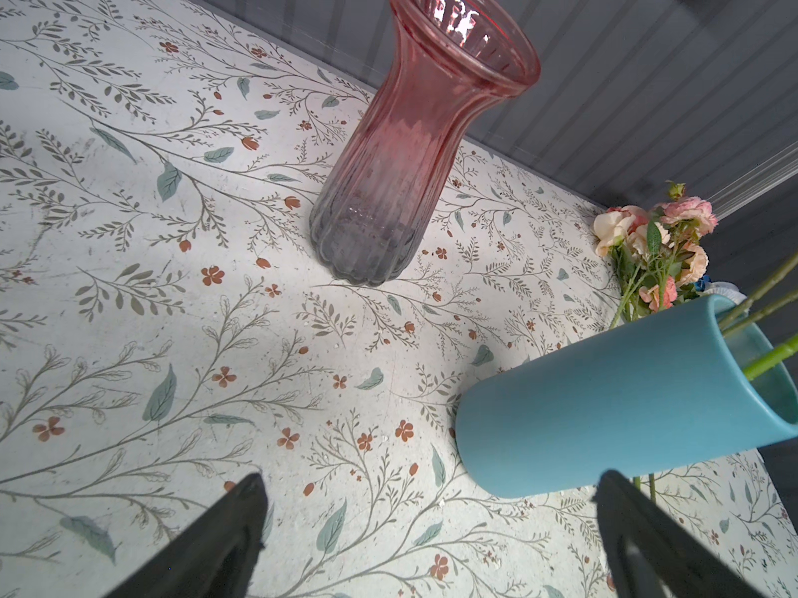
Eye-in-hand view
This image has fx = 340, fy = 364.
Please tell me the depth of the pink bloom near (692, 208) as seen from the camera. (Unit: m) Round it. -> about 0.53m
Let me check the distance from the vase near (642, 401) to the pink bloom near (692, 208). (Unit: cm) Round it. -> about 51cm
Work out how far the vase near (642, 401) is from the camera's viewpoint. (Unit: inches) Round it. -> about 7in
